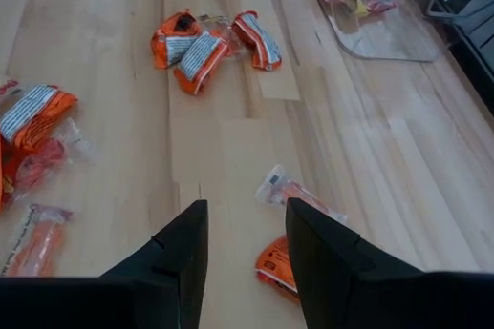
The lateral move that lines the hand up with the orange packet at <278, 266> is 1.4 inches to the right.
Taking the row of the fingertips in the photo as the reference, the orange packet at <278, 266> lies below it.
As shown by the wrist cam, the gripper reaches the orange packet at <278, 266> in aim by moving down.
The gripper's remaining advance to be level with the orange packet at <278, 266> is 3.1 inches.
